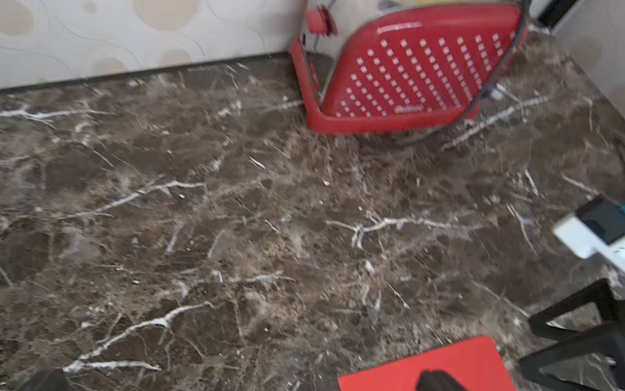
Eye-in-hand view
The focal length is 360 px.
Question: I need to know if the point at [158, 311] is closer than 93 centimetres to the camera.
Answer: Yes.

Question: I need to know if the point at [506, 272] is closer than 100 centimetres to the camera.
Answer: Yes.

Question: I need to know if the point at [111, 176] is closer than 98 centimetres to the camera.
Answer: Yes.

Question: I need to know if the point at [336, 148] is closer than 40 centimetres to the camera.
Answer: No.

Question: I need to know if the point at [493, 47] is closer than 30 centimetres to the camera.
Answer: No.

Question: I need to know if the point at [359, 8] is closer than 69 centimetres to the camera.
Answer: Yes.

